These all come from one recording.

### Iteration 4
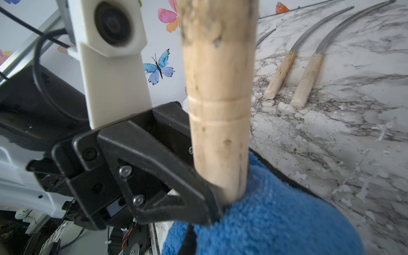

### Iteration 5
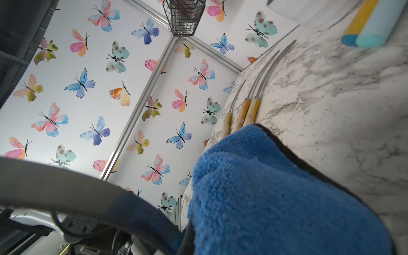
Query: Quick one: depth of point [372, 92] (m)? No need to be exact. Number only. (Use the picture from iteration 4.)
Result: 0.22
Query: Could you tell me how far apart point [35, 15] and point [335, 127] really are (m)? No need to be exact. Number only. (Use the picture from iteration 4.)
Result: 0.72
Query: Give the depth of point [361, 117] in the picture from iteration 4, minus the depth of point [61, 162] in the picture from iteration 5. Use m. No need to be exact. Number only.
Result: -0.48
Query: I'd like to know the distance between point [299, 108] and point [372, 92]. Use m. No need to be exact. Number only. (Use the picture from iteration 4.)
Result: 0.09
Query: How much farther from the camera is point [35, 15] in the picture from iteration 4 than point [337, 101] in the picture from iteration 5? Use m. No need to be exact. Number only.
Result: 0.19
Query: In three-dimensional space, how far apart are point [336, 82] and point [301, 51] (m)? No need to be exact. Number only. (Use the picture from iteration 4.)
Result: 0.14
